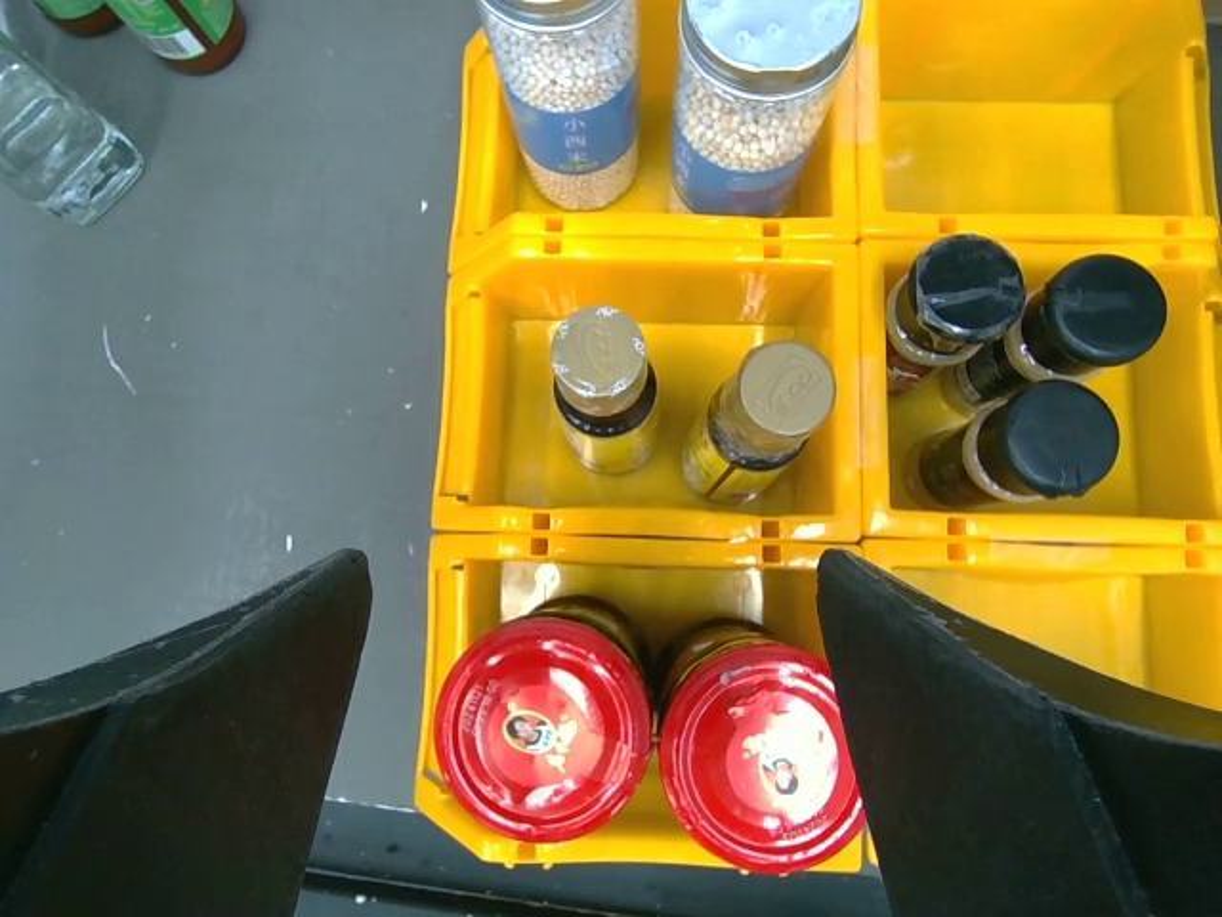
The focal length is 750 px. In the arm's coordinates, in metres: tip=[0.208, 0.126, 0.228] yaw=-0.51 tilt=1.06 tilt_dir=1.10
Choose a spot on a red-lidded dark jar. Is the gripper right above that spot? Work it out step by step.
Red-lidded dark jar: at (541, 717)
Where the gripper would land: (622, 589)
Gap right in the picture ≈ -0.020 m
Gap up in the picture ≈ -0.041 m
Picture right, in the arm's axes = (cos(yaw), sin(yaw)) = (cos(-0.51), sin(-0.51)) = (0.873, -0.488)
Picture up, in the arm's axes = (-sin(yaw), cos(yaw)) = (0.488, 0.873)
Move = gap right × picture right + gap up × picture up = -0.020 × (0.873, -0.488) + (-0.041) × (0.488, 0.873) = (-0.037, -0.026) m
Goal = tip + move = (0.208, 0.126) + (-0.037, -0.026) = (0.171, 0.100) m
Length of the move = √((-0.037)² + (-0.026)²) = 0.045 m
Lined up (within 0.02 m)? 0.045 ≥ 0.02, so no
